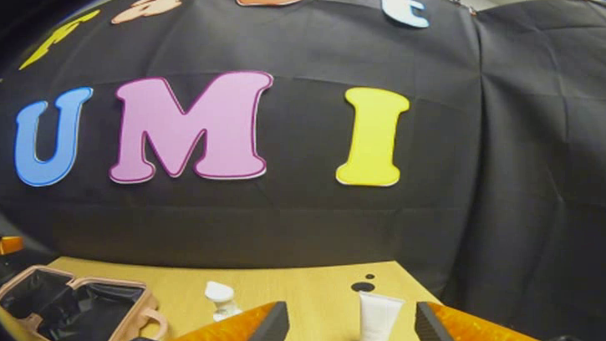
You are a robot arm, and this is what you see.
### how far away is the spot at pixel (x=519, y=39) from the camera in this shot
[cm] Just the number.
62

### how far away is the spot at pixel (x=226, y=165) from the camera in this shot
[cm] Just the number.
56

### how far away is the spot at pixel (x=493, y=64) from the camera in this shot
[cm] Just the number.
70

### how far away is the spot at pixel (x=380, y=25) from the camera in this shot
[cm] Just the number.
63

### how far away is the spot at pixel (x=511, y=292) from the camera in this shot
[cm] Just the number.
54

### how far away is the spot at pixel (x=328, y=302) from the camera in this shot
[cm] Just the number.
49

